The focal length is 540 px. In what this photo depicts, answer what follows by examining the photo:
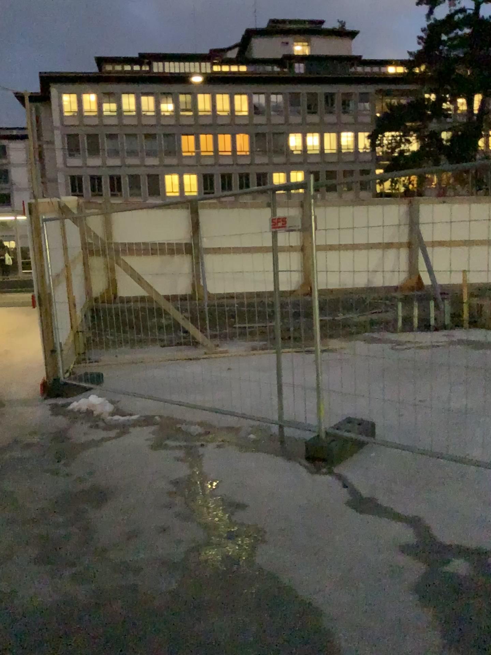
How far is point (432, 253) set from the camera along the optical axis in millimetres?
3350

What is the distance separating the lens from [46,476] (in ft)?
12.5

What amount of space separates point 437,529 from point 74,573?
6.20 ft

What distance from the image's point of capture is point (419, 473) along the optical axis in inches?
142

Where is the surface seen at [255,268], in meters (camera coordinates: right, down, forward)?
(0.09, -0.40, 4.18)

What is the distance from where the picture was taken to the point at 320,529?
9.68ft

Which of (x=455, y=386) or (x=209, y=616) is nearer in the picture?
(x=209, y=616)

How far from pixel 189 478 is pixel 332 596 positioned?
151 cm

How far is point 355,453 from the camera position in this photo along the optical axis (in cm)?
400

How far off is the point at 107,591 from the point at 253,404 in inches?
84.3

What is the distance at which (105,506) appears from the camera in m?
3.29

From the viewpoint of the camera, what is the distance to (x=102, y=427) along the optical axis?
4.86 meters

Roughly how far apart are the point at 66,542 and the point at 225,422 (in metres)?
1.97

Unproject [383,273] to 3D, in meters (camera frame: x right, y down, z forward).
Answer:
(0.92, -0.31, 3.58)

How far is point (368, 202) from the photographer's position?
3.56m

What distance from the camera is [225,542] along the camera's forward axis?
2846 mm

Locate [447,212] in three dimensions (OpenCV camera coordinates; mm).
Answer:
(1222, -649, 3258)

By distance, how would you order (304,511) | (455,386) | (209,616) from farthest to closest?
(455,386)
(304,511)
(209,616)

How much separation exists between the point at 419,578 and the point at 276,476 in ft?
4.34

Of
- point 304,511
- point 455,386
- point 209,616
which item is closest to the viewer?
point 209,616

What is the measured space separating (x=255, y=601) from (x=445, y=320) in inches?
78.0

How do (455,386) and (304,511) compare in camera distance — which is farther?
(455,386)
